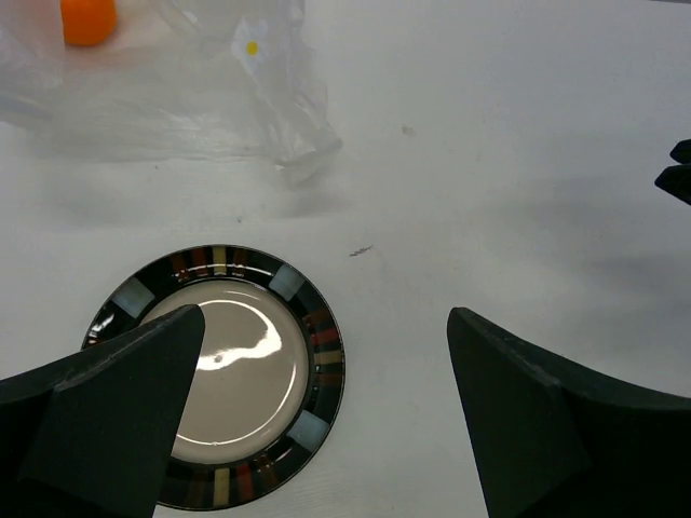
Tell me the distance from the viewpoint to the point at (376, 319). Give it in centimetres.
Around 42.2cm.
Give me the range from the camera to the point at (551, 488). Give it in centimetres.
Around 7.8cm.
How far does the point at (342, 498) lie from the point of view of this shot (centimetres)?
Around 36.5cm.
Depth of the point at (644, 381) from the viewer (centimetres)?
Around 45.1cm.
